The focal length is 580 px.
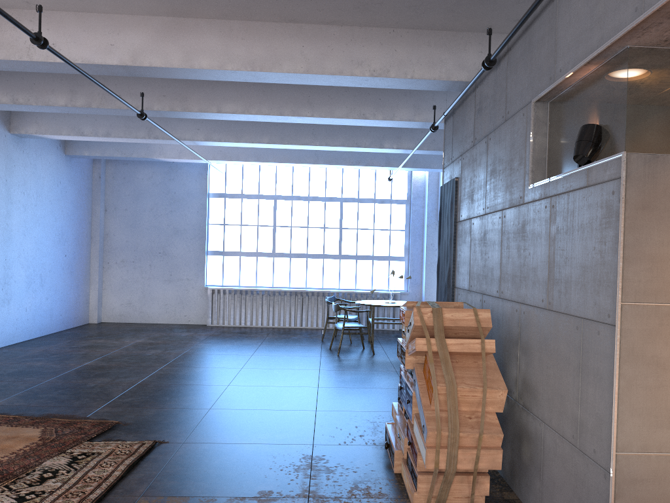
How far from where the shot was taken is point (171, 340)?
34.7 feet

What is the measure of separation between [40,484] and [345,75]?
4424 mm

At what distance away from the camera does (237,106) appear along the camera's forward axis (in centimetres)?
765

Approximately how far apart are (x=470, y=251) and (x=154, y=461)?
3299 millimetres

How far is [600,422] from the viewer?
2839 mm

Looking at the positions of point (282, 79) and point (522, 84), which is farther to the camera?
point (282, 79)

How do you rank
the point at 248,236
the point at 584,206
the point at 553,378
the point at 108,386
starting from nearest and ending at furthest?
the point at 584,206 → the point at 553,378 → the point at 108,386 → the point at 248,236

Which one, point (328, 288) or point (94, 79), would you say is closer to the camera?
point (94, 79)

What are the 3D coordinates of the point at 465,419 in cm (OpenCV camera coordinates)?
(66, 96, 359)

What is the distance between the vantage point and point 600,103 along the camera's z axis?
3169 millimetres

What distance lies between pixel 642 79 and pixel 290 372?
6.17 meters

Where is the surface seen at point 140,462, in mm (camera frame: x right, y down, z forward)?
(-1682, 1518, 4448)

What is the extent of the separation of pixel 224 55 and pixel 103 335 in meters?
7.11

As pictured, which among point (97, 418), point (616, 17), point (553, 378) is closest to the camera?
point (616, 17)

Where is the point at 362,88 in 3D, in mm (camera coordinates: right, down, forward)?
(31, -2339, 7732)

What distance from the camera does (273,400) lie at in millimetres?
6459

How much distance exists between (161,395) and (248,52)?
12.6 feet

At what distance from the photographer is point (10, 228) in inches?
375

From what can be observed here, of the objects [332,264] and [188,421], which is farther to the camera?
[332,264]

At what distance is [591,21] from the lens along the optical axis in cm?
308

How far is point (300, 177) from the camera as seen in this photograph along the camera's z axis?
43.8 feet

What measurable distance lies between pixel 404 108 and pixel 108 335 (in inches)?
284

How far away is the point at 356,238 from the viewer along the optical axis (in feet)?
44.0
